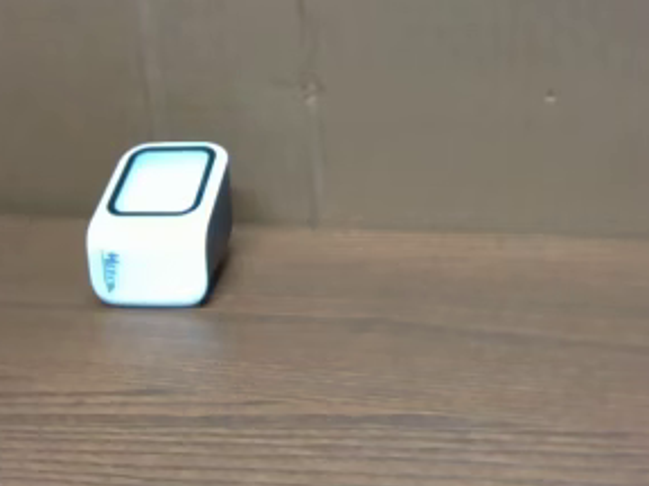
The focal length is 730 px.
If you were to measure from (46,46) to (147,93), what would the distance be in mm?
102

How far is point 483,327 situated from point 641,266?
0.155m

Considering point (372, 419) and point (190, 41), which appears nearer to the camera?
point (372, 419)

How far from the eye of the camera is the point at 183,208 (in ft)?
1.745

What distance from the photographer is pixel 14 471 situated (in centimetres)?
38.1

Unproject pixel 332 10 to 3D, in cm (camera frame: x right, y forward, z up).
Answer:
(0.6, 58.1, 18.4)

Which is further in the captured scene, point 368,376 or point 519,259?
point 519,259

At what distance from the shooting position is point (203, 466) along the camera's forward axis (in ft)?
1.238

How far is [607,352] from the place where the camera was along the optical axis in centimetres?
45.6

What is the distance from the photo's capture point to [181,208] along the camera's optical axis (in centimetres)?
53.2

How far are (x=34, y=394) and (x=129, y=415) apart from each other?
68mm

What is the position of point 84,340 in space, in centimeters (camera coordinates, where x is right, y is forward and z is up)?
(-16.5, 49.9, -6.8)

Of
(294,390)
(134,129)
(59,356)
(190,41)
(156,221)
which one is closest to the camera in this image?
(294,390)

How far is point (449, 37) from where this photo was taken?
569mm

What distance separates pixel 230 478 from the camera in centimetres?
36.7

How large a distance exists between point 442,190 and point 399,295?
12.9 centimetres

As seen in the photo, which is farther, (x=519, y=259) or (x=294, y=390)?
(x=519, y=259)

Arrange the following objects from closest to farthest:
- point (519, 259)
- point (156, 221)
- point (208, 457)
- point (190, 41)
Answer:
1. point (208, 457)
2. point (156, 221)
3. point (519, 259)
4. point (190, 41)

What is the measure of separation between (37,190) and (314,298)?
1.124 ft

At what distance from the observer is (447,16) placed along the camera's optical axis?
0.563m

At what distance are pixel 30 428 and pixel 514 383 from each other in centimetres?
28.1

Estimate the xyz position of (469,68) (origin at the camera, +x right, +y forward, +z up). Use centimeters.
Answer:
(11.4, 57.6, 13.6)

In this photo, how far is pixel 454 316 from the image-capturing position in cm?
50.6
